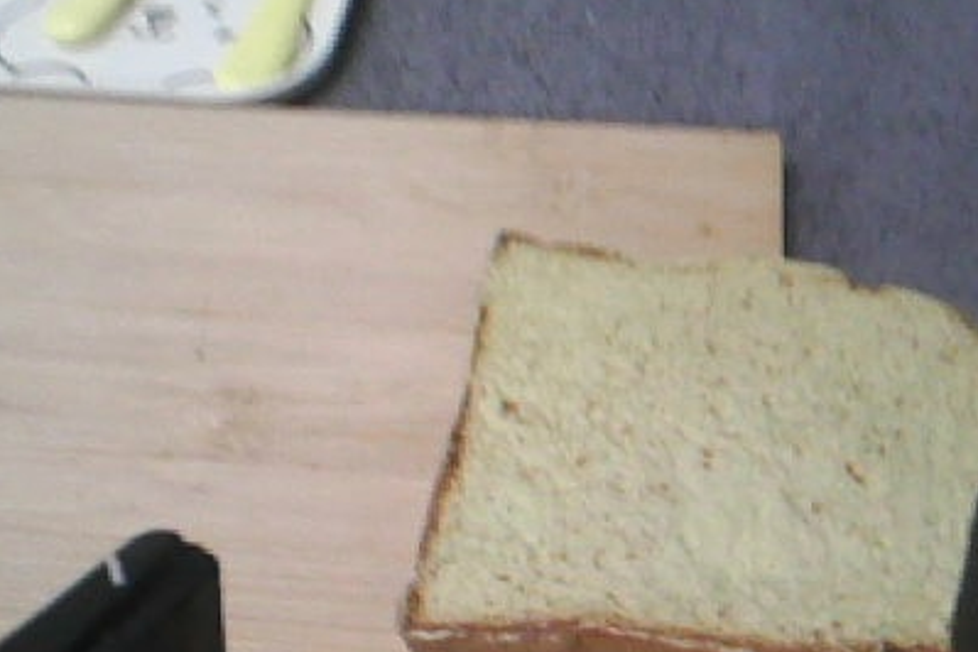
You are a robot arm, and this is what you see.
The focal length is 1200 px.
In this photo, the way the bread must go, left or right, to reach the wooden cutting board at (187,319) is left.
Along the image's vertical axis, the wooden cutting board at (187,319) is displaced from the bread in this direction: up.
